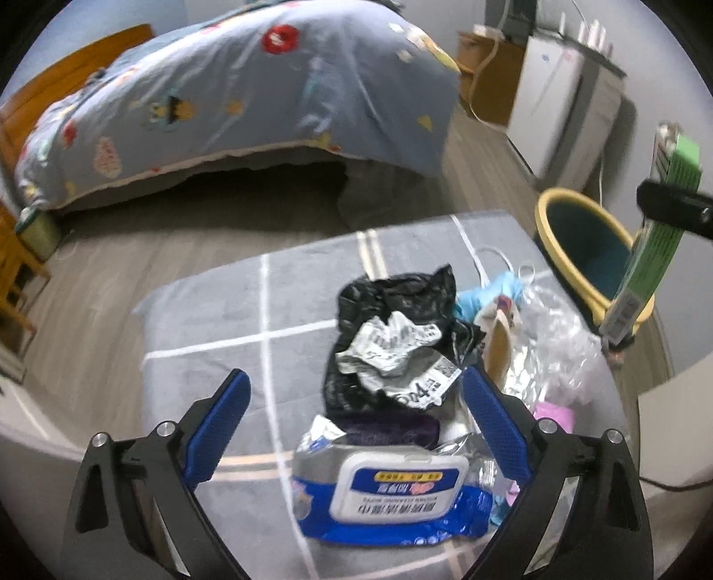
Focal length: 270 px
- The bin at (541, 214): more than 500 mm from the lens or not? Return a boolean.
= false
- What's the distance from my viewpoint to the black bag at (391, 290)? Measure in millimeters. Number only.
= 227
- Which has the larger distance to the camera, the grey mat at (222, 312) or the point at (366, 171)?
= point at (366, 171)
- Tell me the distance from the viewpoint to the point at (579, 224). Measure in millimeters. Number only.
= 376
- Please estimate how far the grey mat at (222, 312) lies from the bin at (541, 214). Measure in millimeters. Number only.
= 425
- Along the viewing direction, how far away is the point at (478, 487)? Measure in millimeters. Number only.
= 159
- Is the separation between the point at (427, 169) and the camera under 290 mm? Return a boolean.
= false
